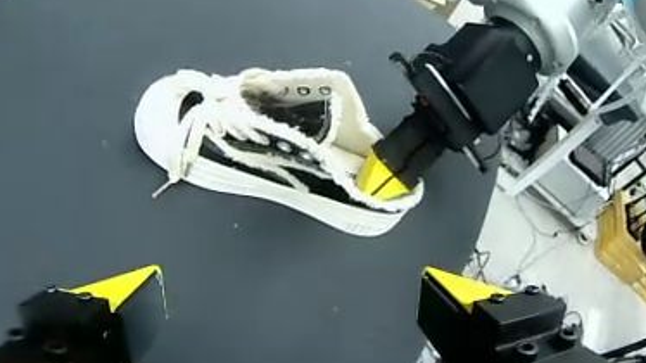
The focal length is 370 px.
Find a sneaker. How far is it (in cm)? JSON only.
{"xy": [284, 137], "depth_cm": 24.8}
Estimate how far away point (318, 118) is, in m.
0.27
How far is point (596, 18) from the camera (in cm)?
21.8
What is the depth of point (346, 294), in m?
0.29
